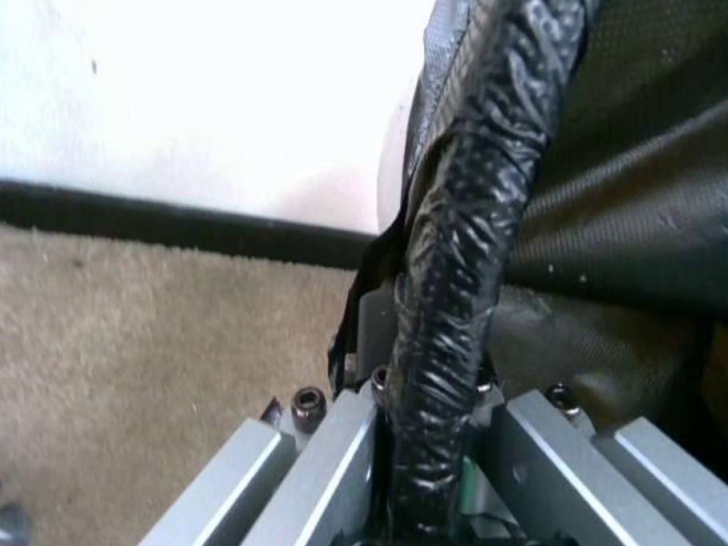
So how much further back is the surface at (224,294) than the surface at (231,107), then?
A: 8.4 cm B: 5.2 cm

A

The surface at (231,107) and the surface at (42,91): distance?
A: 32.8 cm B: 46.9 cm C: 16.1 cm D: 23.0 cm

C

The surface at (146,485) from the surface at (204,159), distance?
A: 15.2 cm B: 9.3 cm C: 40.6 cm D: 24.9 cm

D

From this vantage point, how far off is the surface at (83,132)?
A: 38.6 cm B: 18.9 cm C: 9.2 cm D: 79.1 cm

A

